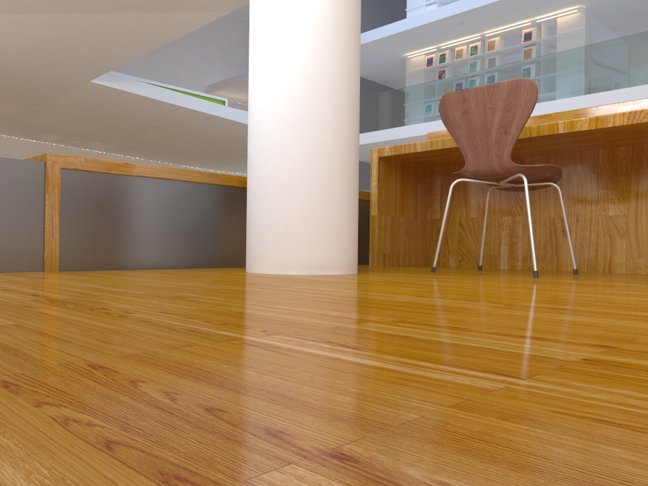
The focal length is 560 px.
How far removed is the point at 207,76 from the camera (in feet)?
49.9

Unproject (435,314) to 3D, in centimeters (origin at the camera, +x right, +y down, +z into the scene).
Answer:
(17, 11, 84)

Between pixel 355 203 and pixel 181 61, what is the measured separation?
1390 centimetres

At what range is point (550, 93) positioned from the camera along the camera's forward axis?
865 cm

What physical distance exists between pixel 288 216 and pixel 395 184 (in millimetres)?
1115

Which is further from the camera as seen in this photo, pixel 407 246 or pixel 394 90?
pixel 394 90

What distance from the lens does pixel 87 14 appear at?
20.6 ft

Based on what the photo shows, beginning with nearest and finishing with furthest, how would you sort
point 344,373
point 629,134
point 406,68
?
point 344,373 < point 629,134 < point 406,68

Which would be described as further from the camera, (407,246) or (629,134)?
(407,246)

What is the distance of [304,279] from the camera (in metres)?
1.68

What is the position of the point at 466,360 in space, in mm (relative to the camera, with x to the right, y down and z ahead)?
(127, 105, 501)

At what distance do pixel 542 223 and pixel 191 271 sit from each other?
5.48 feet

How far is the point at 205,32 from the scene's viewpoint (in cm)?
1516

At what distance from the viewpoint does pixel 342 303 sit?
3.24ft

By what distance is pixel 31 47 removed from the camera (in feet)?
23.3

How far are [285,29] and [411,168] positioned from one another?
127 cm

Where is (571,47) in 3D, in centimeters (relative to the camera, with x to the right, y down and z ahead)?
(420, -332, 951)

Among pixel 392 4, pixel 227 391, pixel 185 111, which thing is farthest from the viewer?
pixel 392 4

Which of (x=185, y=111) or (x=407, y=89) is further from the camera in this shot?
(x=407, y=89)

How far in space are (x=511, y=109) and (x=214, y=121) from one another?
8.84 meters

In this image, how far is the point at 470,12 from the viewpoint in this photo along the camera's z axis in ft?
31.6

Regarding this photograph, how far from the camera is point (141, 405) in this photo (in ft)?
1.14

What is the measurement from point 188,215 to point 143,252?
0.83 feet
